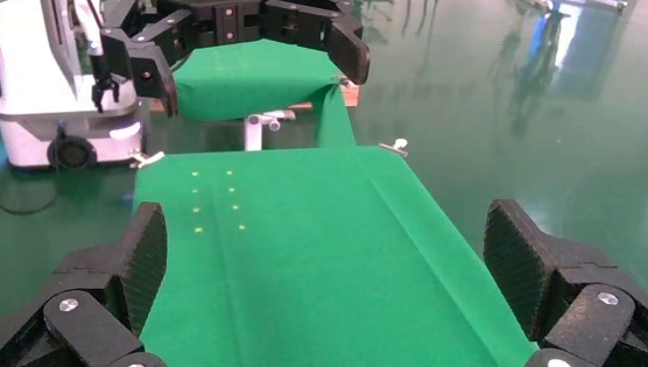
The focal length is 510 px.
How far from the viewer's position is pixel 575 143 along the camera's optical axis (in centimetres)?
244.4

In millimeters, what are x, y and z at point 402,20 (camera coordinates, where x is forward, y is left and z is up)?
(3982, -602, 1264)

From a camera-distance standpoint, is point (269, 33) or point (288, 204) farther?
point (288, 204)

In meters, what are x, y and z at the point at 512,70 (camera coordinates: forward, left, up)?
(3.177, -1.145, 0.692)

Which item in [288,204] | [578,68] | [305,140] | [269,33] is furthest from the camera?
[578,68]

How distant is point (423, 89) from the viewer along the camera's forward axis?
2921 millimetres

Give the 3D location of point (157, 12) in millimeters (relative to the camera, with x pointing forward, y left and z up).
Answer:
(310, 103, 106)

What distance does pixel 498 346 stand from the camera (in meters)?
0.69

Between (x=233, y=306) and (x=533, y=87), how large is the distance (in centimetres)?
271.6

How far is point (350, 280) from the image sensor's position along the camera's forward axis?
783 mm

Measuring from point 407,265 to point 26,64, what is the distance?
1535 millimetres

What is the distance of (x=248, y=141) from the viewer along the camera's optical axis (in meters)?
1.64

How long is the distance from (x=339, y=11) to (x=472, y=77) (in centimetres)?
293.8

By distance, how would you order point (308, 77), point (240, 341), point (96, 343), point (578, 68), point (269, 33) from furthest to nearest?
point (578, 68), point (308, 77), point (240, 341), point (269, 33), point (96, 343)

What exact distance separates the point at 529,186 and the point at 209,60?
139.4 cm

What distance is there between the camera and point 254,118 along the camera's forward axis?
1.63m

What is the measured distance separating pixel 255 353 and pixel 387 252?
0.939 feet

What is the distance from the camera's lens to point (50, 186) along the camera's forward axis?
1.81m

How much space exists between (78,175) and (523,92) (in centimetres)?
234.9

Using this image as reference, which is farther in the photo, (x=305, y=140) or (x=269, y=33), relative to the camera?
(x=305, y=140)

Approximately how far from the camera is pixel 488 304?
2.466 feet

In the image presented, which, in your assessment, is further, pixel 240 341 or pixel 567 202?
pixel 567 202

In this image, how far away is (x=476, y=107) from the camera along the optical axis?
8.951 feet
